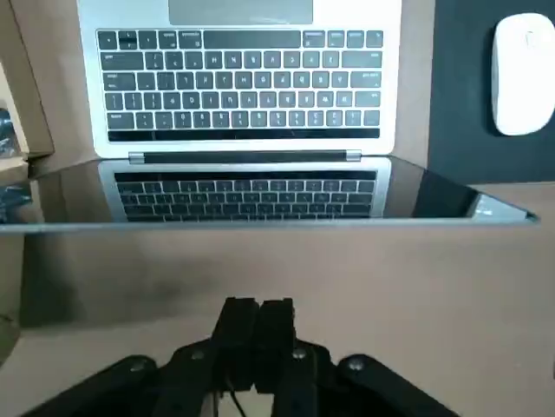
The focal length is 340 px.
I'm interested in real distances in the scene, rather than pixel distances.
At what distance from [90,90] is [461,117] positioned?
0.377 meters

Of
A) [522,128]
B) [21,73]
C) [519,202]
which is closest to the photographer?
[21,73]

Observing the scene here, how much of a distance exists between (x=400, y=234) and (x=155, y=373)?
324 mm

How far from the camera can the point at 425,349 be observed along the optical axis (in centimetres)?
40.2

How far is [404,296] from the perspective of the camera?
38.7 centimetres

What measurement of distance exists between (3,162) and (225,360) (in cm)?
31.9

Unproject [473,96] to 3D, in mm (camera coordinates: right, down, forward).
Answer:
(199, -119, 343)

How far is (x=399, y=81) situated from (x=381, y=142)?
63mm

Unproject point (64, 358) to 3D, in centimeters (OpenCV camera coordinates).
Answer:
(-25.3, 17.2, 39.0)

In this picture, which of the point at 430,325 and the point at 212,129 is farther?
the point at 430,325

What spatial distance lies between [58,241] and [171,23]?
25.6 cm

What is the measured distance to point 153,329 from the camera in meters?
0.386

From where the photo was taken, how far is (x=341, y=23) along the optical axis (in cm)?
32.1

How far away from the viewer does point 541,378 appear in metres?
0.414

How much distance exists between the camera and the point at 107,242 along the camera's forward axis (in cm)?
36.4

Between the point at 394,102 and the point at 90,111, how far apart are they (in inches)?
11.99

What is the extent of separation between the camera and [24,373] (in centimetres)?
39.2

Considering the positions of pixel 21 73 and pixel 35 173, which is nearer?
pixel 21 73

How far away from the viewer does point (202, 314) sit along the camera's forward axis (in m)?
0.384

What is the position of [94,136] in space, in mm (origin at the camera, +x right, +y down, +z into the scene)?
(-187, -76, 337)

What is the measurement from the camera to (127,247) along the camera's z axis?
36.5cm

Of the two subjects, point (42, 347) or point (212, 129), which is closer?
point (212, 129)

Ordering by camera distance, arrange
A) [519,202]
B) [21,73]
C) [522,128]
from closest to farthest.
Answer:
[21,73], [522,128], [519,202]
